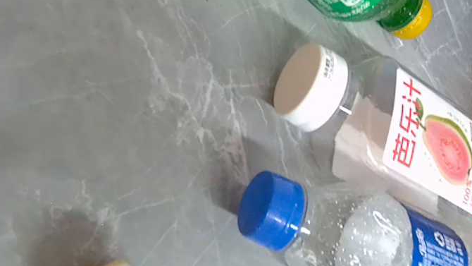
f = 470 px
Which side edge of the frame is the guava juice bottle near 404,143 farthest from: left or right?
[A] right
[B] left
B
To slide the guava juice bottle near 404,143 toward the blue cap near 272,199, which way should I push it, right or left, from the camera's view?
[A] left
[B] right
A
